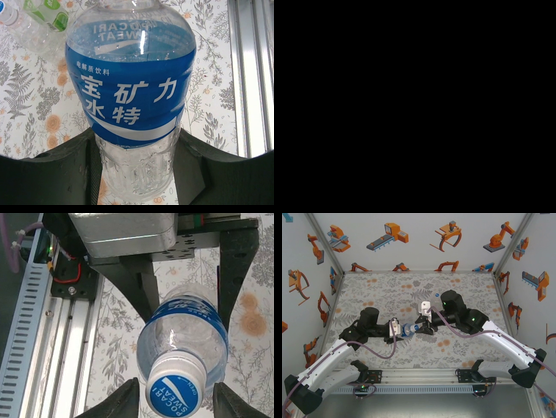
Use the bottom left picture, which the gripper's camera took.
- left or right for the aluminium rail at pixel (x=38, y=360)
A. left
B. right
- A
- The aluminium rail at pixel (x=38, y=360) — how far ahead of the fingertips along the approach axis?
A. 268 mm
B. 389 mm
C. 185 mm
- C
